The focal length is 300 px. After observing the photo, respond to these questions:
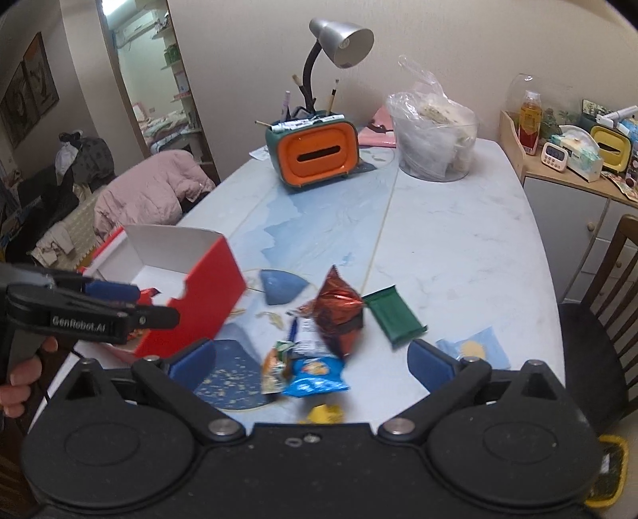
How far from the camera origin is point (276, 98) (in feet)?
3.293

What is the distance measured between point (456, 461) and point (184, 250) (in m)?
0.497

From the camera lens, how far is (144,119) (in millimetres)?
3911

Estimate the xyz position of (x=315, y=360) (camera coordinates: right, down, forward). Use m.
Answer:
(0.002, 0.098, 0.320)

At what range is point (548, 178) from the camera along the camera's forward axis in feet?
1.747

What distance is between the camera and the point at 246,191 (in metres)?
0.709

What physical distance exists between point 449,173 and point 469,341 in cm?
42.3

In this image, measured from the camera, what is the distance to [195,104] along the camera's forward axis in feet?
3.711

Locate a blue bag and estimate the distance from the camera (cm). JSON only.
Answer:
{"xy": [313, 373], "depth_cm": 29.9}

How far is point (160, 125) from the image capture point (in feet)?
10.057

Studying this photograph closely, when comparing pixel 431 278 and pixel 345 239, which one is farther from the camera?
pixel 345 239

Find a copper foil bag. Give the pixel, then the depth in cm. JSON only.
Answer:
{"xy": [339, 311], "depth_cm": 31.7}

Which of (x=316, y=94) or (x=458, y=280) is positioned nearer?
(x=458, y=280)

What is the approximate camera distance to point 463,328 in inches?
13.64

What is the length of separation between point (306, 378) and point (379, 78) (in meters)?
0.948

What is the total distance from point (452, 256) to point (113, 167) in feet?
7.052

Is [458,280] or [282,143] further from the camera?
[282,143]

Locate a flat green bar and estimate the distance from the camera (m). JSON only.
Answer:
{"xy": [393, 315], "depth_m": 0.371}

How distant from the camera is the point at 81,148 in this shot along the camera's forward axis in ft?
4.607

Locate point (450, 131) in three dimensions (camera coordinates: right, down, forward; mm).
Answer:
(291, -297, 531)
